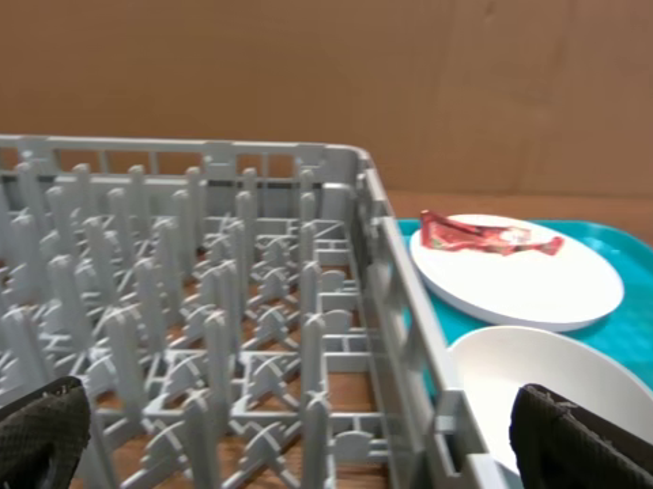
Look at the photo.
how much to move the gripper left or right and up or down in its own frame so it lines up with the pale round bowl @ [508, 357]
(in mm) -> Move the gripper 141 mm right and 129 mm down.
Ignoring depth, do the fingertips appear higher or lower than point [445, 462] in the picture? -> The fingertips are higher in the picture.
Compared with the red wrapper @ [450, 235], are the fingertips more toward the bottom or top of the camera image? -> The fingertips are closer to the bottom edge than the red wrapper @ [450, 235].
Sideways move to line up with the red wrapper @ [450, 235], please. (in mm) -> 152 mm right, approximately.
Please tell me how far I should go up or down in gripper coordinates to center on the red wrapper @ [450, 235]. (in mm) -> In the gripper frame, the vertical correction needed to align with the red wrapper @ [450, 235] is 119 mm down.
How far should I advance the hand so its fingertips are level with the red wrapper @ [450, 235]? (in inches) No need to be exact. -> 13 in ahead.
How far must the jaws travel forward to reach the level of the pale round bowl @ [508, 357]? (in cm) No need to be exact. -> About 17 cm along the axis.
